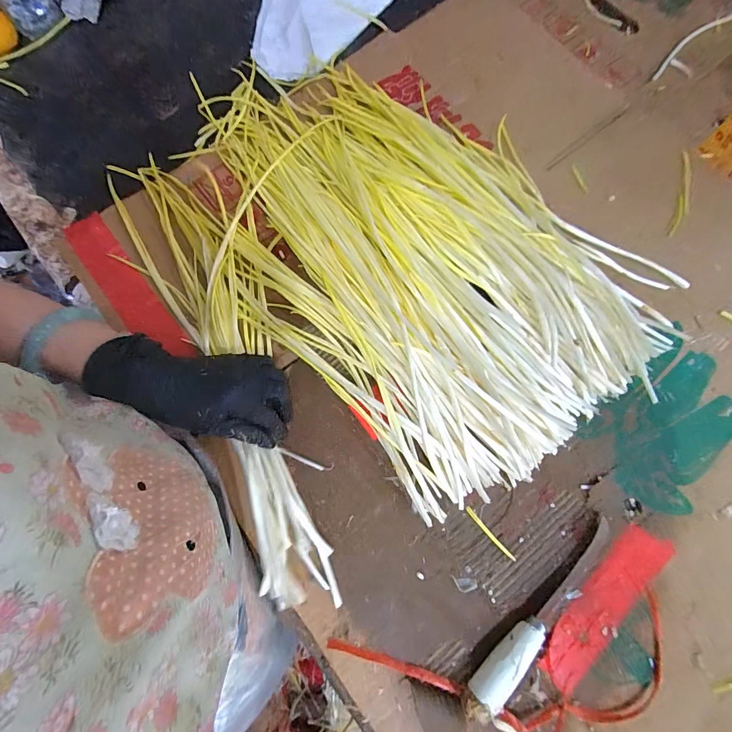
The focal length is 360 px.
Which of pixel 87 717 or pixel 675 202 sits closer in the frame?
pixel 87 717

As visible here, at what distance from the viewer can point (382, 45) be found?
0.48 meters

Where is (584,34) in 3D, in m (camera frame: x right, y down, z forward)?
(0.288, -0.437, 0.472)

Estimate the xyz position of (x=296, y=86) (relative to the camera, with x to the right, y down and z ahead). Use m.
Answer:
(-0.092, -0.368, 0.471)

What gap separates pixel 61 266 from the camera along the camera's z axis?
1.397 ft

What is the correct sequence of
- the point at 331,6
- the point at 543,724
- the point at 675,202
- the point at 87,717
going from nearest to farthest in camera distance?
the point at 87,717 < the point at 543,724 < the point at 675,202 < the point at 331,6

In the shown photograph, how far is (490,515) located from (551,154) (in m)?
0.42

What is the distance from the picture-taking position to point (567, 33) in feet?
1.53

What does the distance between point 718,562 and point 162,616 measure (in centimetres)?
47.2

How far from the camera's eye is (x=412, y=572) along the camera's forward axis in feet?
1.11

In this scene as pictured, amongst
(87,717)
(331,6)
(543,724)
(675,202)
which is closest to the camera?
(87,717)

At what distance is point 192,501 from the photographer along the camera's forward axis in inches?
9.90

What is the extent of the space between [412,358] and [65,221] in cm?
45.7

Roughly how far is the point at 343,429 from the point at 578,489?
24.3cm

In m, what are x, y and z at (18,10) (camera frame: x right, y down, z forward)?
(-0.494, -0.505, 0.509)

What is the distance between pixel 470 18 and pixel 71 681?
0.72 m

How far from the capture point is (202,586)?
0.23 metres

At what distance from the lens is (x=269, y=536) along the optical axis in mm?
332

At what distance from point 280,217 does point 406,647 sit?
18.02 inches

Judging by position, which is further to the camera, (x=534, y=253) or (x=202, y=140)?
(x=202, y=140)

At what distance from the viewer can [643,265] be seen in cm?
39.8

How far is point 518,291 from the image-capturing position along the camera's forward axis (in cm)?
38.7

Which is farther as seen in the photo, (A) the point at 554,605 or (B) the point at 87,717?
(A) the point at 554,605
